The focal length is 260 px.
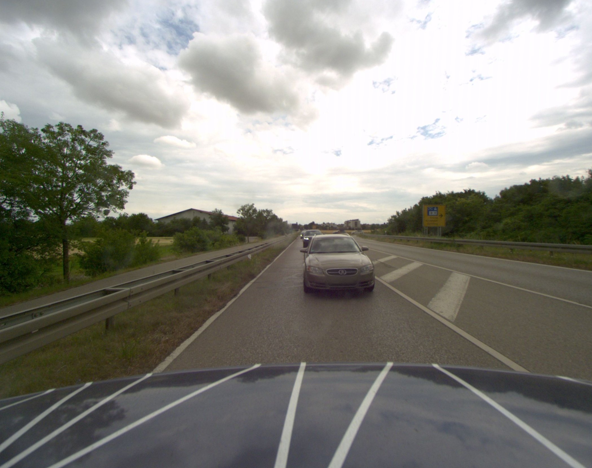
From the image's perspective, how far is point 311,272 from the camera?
600 cm

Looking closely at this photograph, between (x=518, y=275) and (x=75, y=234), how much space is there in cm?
1566

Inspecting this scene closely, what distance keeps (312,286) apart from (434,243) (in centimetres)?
1706

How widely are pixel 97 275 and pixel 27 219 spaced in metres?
5.76

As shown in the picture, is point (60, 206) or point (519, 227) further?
point (519, 227)

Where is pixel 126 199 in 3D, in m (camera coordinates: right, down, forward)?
(-6.82, -1.39, 10.62)

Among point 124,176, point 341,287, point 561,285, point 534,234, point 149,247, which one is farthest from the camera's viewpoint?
point 534,234

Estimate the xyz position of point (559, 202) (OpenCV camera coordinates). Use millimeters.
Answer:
(22443, -2687, 21076)

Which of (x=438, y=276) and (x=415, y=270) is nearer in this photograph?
(x=438, y=276)

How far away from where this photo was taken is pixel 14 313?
6.16 metres

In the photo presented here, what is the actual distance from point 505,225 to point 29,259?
103ft

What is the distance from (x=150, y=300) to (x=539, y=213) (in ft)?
93.2

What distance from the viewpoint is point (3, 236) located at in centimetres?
747

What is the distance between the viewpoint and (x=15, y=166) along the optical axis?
7590mm

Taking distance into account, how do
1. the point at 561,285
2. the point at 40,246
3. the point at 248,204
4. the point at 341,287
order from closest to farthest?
the point at 341,287, the point at 561,285, the point at 40,246, the point at 248,204

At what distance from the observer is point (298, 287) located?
7.69 metres

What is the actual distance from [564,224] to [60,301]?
95.5 feet

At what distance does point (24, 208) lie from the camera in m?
7.73

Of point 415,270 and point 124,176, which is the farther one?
point 124,176

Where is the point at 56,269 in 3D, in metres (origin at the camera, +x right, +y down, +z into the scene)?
(-9.51, 1.44, 10.53)

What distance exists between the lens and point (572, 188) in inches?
856

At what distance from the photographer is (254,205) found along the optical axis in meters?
43.6

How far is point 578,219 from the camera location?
57.3 ft
